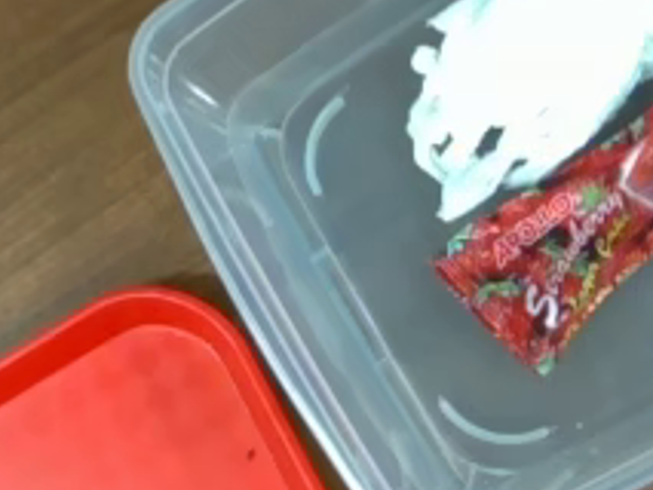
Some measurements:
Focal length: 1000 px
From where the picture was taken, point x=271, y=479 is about 37.2cm away.
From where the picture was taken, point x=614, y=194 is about 34.5cm away.
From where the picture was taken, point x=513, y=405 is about 35.4cm away.
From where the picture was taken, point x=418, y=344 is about 36.5cm away.
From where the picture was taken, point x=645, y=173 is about 34.3cm away.
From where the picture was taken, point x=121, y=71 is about 41.3cm away.
